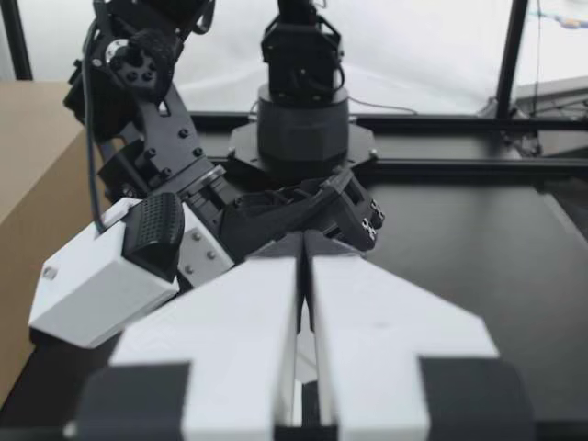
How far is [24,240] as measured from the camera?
0.468 meters

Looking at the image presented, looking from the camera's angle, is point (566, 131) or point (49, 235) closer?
point (49, 235)

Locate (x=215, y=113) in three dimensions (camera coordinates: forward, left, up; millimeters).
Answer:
(920, 152, 164)

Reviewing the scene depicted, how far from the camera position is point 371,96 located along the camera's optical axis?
1017mm

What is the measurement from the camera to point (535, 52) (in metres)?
1.219

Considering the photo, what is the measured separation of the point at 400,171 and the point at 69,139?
1.340 ft

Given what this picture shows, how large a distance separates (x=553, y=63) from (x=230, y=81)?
2.110 ft

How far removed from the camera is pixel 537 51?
48.11 inches

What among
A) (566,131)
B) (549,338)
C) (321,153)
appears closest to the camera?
(549,338)

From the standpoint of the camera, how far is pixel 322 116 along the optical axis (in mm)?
734

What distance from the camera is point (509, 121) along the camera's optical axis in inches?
35.47

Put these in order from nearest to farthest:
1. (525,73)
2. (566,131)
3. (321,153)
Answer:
(321,153) → (566,131) → (525,73)

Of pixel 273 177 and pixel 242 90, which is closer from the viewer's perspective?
pixel 273 177

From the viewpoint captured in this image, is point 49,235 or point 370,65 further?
point 370,65

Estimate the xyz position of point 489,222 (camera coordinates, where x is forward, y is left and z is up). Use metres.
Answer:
(0.674, -0.203, -0.006)

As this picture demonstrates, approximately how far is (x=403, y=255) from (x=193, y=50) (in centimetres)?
60.5

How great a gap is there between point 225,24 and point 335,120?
39.1cm

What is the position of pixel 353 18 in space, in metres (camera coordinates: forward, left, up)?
(1.012, -0.071, 0.344)

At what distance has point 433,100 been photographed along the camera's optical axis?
101.0cm

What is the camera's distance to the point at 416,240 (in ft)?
2.104

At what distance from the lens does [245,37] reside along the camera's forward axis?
3.426ft

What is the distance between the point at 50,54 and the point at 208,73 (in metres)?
0.265

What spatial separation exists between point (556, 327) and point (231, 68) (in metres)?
0.755
